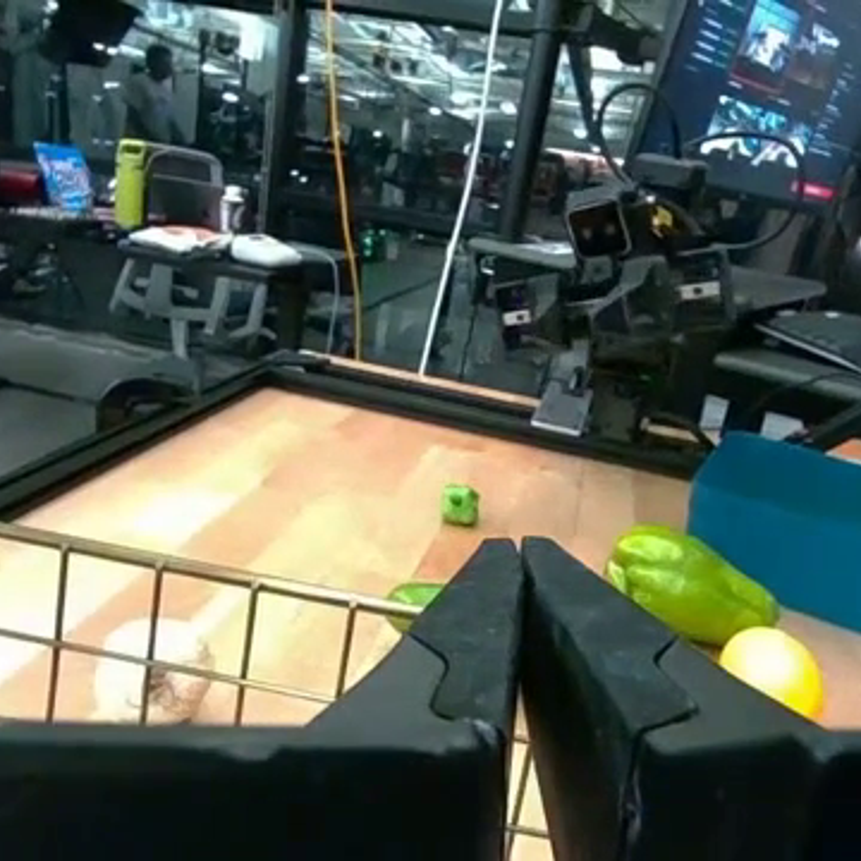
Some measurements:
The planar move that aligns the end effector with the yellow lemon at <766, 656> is 146mm right and 175mm down.
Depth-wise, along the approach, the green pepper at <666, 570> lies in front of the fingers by 305mm.
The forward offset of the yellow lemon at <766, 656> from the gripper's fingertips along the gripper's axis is 224mm.
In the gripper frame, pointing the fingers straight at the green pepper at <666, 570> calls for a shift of 117mm right and 172mm down.
